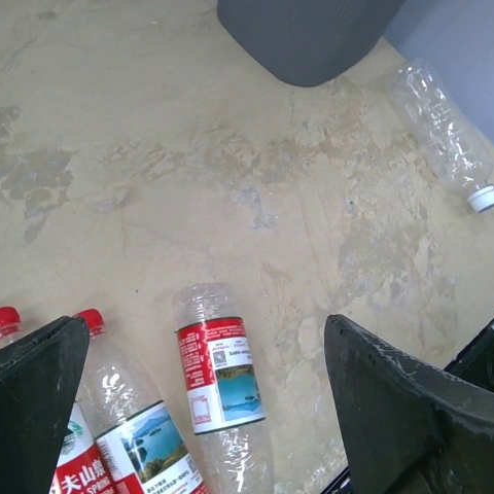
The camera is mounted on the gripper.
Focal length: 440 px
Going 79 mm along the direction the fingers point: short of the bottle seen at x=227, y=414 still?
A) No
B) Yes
A) No
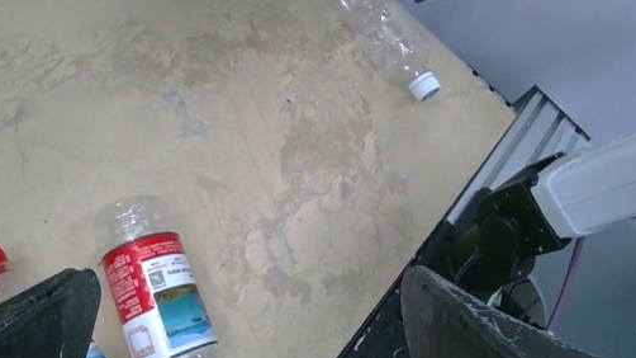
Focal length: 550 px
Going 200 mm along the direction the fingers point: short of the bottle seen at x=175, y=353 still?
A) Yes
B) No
B) No
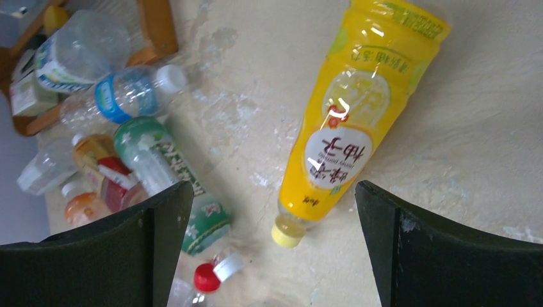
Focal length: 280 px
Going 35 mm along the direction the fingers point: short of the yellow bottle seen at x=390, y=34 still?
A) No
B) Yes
B) Yes
